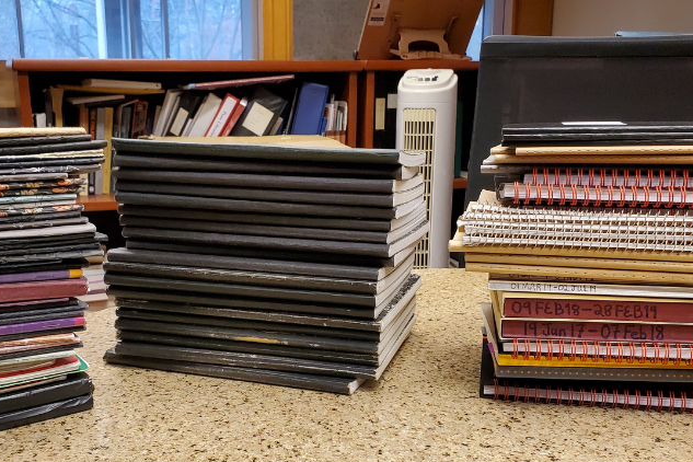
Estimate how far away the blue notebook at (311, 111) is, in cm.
257.8
